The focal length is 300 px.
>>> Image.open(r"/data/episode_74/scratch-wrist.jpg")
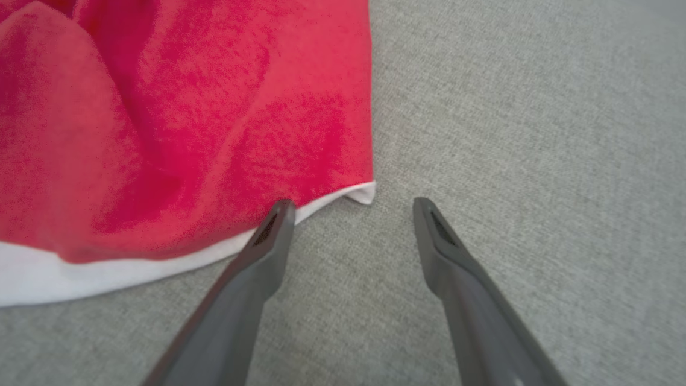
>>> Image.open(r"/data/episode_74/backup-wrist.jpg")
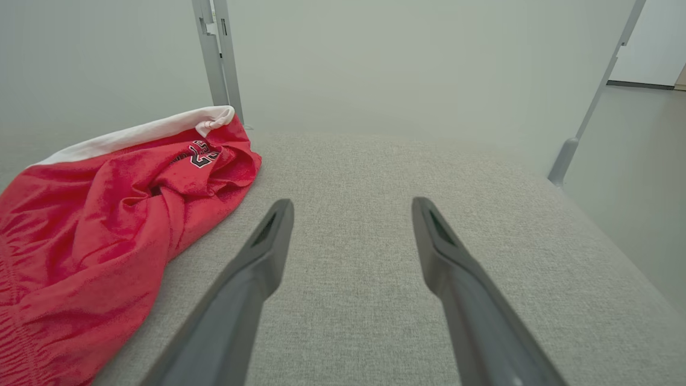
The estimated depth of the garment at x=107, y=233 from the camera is 8.4 inches.
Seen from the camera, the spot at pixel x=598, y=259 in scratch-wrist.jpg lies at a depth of 4.3 inches.
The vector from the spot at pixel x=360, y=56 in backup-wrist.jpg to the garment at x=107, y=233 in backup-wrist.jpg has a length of 26.3 inches.
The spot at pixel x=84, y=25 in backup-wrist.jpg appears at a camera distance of 26.6 inches.
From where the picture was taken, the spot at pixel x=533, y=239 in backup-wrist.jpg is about 11.6 inches away.
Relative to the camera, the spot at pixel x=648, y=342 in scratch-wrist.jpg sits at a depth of 3.9 inches.
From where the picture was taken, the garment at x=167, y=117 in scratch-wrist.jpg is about 4.2 inches away.
